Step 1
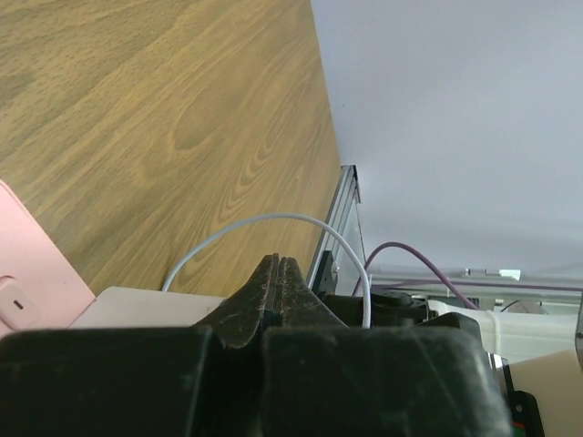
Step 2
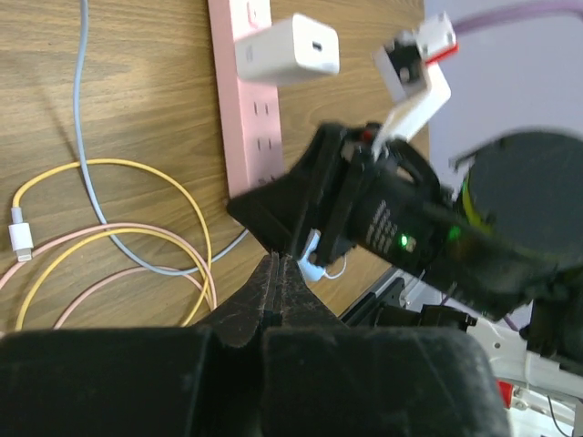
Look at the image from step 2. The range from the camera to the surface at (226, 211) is 31.3 cm.
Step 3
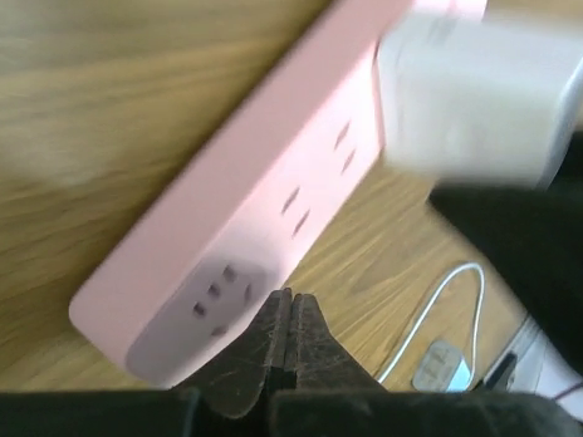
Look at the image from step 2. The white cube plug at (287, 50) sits 23.0 cm from the camera.
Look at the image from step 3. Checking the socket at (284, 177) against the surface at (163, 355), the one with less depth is the surface at (163, 355).
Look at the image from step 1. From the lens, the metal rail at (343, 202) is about 64.0 cm away.
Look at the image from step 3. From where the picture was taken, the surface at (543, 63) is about 12.9 cm away.
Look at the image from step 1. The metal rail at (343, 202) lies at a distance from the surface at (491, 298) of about 39.3 cm.
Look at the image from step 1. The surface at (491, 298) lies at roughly 74.1 cm from the camera.
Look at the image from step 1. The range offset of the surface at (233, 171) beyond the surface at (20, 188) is 15.1 cm.
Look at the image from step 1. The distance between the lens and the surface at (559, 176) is 58.2 cm.
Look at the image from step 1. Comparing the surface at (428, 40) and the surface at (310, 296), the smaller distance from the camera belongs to the surface at (310, 296).
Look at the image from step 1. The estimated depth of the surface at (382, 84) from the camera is 55.9 cm.
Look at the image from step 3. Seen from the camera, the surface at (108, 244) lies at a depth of 14.3 cm.
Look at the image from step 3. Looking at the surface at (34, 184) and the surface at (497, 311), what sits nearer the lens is the surface at (34, 184).
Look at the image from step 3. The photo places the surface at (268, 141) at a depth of 14.3 cm.
